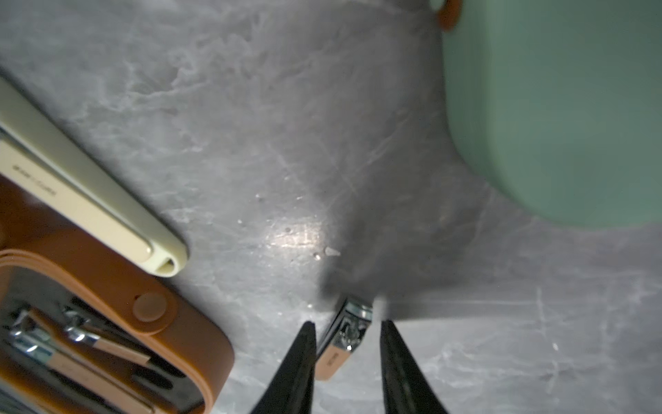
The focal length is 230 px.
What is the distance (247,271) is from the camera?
0.345 feet

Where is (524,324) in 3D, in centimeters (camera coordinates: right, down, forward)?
(8.0, 4.7, 9.8)

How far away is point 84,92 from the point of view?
8.3cm

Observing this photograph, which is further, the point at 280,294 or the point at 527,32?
the point at 280,294

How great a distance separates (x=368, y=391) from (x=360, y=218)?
9.8cm

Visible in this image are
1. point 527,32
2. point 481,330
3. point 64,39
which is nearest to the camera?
point 527,32

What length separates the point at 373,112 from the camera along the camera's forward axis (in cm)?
7.4

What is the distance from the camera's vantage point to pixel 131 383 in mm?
122

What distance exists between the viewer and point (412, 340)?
0.357 ft

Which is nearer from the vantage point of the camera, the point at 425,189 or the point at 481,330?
the point at 425,189

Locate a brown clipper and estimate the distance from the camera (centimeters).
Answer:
(337, 355), 11.0 centimeters

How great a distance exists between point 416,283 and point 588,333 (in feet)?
0.24

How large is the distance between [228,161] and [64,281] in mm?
81

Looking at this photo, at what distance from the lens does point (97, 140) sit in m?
0.09

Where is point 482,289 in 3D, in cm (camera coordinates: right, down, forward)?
(6.0, 3.2, 9.4)

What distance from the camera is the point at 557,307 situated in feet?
0.31

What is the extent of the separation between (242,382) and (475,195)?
6.13 inches

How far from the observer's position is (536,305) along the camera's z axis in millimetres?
94
